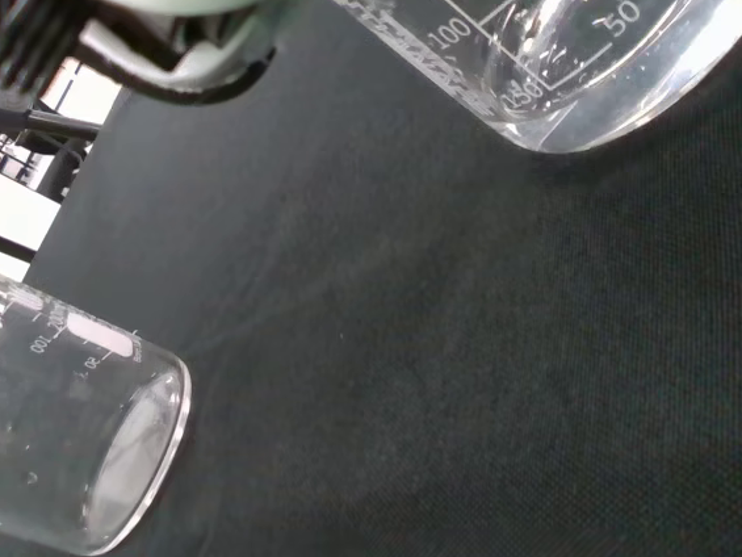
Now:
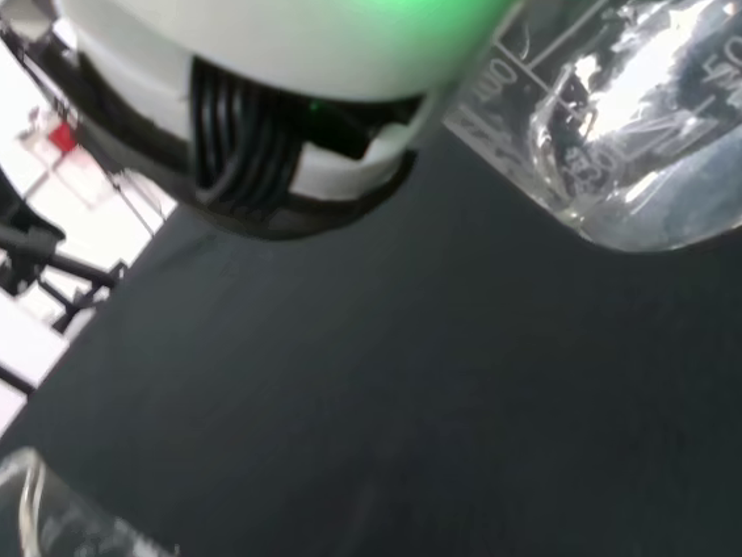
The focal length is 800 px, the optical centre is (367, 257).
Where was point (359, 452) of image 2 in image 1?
[279, 174]
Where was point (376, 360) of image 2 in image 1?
[298, 87]
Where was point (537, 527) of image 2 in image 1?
[430, 168]
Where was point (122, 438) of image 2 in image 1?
[98, 248]
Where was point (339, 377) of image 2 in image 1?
[267, 117]
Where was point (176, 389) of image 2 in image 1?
[139, 190]
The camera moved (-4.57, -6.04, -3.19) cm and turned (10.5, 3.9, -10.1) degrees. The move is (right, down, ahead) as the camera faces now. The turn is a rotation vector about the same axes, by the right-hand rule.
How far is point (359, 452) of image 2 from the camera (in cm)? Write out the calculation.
Match in image 1: (279, 174)
Lens distortion: small
Without the rotation = (279, 174) rotated by (-10.5, -3.9, 10.1) degrees = (227, 301)
Disparity in y = 301 - 452 = -151 px
Pixels from centre = 301 - 257 = 44 px
Depth = (focal length * move down - pixels from centre * move ahead) / disparity = (800 * (-6.04) - 44 * (-3.19)) / (-151) = (-4832 - (-140.36)) / (-151) = -4691.64 / (-151) = 31.1 cm
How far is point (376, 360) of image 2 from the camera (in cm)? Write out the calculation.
Match in image 1: (298, 87)
Lens distortion: small
Without the rotation = (298, 87) rotated by (-10.5, -3.9, 10.1) degrees = (263, 221)
Disparity in y = 221 - 360 = -139 px
Pixels from centre = 221 - 257 = -36 px
Depth = (focal length * move down - pixels from centre * move ahead) / disparity = (800 * (-6.04) - (-36) * (-3.19)) / (-139) = (-4832 - 114.84) / (-139) = -4946.84 / (-139) = 35.6 cm
